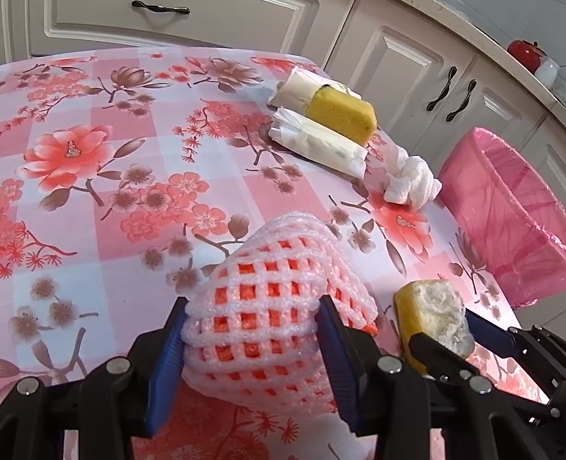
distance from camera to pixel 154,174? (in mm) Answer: around 218 millimetres
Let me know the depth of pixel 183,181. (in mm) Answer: around 223 millimetres
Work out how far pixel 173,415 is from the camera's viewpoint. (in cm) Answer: around 13.1 centimetres
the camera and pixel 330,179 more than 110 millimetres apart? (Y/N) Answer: Y
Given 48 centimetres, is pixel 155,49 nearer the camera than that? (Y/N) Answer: Y
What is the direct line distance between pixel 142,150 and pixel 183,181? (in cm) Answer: around 4.7 centimetres
